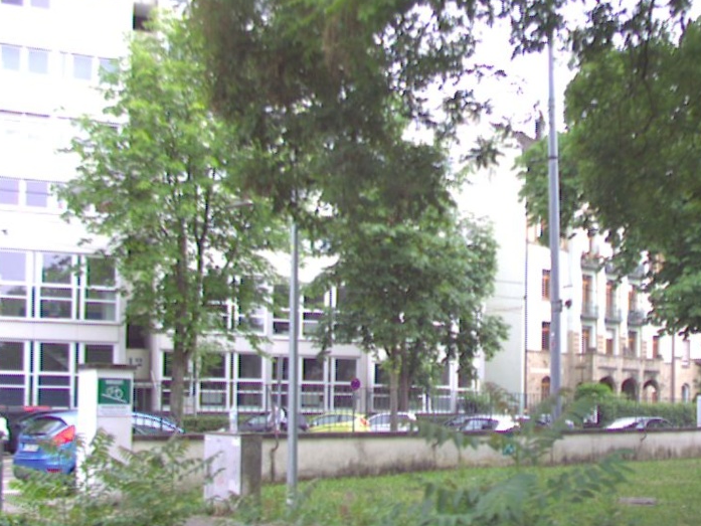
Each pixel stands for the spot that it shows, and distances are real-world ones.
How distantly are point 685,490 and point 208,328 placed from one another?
30258 millimetres

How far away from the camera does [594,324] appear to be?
6974cm

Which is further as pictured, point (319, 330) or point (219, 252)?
point (319, 330)

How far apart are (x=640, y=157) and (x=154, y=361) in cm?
4041

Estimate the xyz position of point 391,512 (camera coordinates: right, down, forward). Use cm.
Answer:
(47, 277, 1129)

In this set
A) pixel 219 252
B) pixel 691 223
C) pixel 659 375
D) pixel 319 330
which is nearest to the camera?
pixel 691 223

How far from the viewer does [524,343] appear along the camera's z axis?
64.4 m

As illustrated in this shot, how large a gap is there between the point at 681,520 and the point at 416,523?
107 inches

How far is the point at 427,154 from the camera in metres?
6.96

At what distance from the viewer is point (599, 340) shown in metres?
70.0

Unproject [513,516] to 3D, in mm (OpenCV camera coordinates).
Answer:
(1804, 2711, 10779)

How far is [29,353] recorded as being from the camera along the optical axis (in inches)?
1723

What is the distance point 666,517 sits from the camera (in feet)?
33.8

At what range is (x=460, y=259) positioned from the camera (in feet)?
79.3

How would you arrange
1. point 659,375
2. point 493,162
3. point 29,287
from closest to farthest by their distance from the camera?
1. point 493,162
2. point 29,287
3. point 659,375

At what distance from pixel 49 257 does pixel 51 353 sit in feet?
14.8

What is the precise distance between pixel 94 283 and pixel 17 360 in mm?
4931

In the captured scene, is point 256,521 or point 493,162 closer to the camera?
point 493,162

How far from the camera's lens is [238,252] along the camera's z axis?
41776 millimetres

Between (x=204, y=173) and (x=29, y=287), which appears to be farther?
(x=29, y=287)

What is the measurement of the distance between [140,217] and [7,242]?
10.7 meters

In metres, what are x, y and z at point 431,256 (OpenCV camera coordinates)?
(2.05, -0.13, 24.85)

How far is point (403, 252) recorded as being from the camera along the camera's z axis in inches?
902
